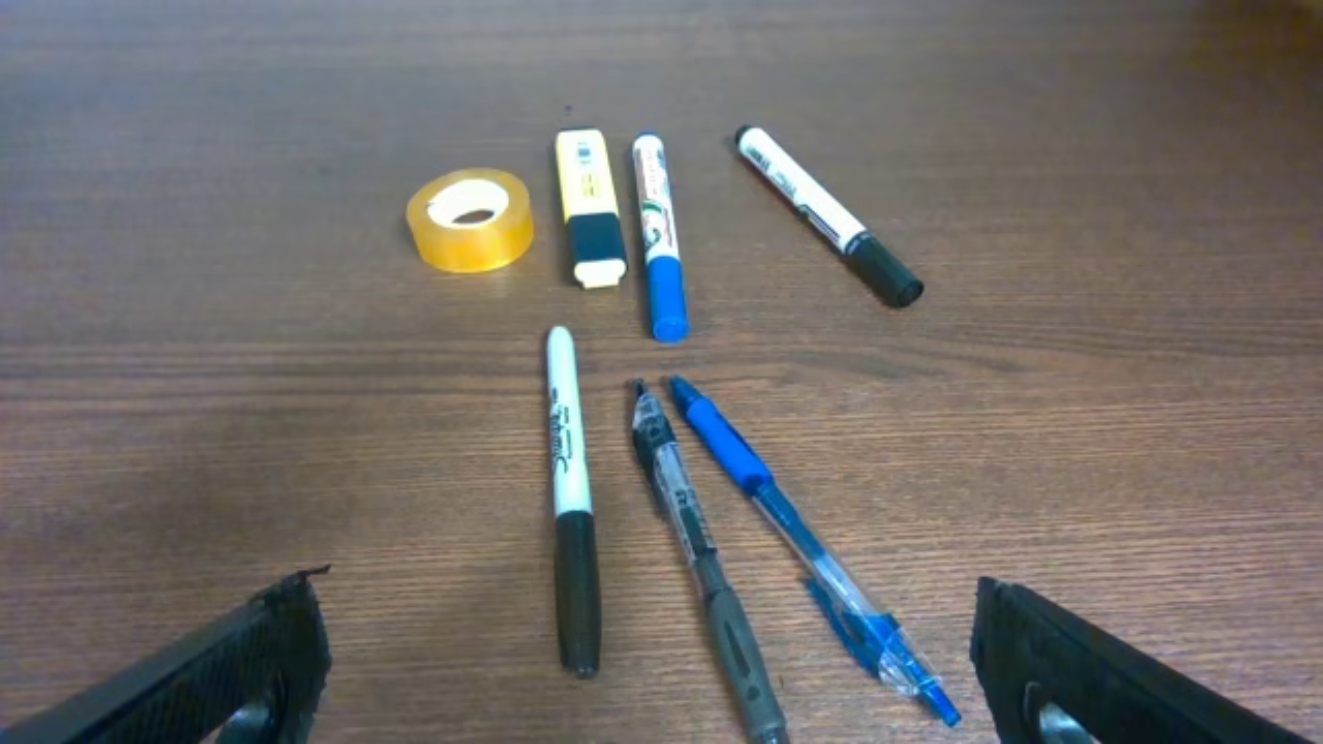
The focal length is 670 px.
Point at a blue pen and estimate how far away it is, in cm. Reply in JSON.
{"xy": [875, 639], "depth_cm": 19.6}
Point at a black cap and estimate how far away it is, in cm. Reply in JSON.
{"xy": [871, 259], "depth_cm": 29.8}
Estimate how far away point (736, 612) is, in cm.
20.0
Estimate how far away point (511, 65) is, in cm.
42.8
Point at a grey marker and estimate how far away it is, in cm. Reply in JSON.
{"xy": [654, 437], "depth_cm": 23.9}
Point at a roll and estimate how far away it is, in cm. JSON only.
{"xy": [470, 209], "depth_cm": 30.8}
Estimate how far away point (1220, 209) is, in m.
0.347
